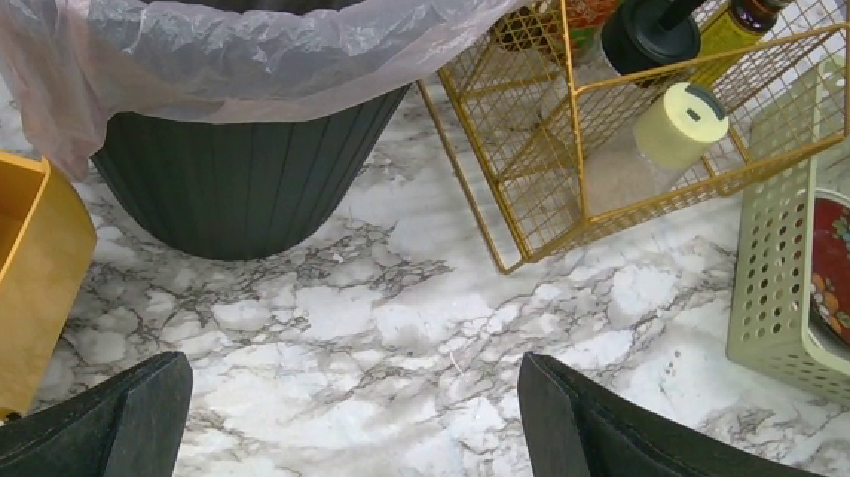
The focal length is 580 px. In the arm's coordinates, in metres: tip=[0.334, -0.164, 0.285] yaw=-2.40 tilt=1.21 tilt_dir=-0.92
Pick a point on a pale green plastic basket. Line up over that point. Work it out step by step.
Pale green plastic basket: at (769, 332)
Spot straight below the gripper: (274, 443)
Error right in the image ≈ 0.382 m
Error up in the image ≈ 0.088 m
Image right, in the arm's axes = (cos(yaw), sin(yaw)) = (cos(-2.40), sin(-2.40)) = (-0.737, -0.675)
Image up, in the arm's axes = (-sin(yaw), cos(yaw)) = (0.675, -0.737)
Move = error right × image right + error up × image up = 0.382 × (-0.737, -0.675) + 0.088 × (0.675, -0.737) = (-0.222, -0.323) m
New position = tip + move = (0.334, -0.164) + (-0.222, -0.323) = (0.112, -0.487) m
Length of the move = √((-0.222)² + (-0.323)²) = 0.392 m
Lined up to begin with (within 0.02 m)? 0.392 ≥ 0.02, so no
